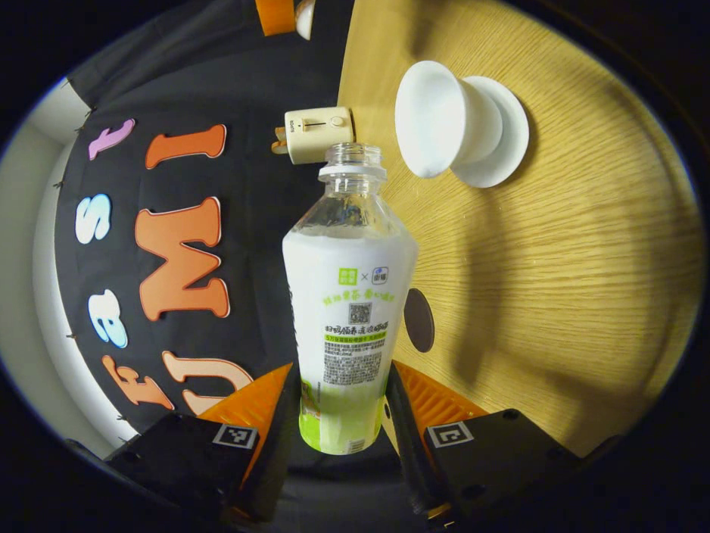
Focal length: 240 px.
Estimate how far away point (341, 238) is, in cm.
8.1
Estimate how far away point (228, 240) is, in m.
0.618
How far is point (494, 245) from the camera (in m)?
0.162
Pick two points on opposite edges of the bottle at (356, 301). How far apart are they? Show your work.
Physical size: about 4.8 cm
Endpoints: (289, 287), (403, 312)
Size in pixels = sqrt((403 - 289)^2 + (312 - 287)^2) = 117 px
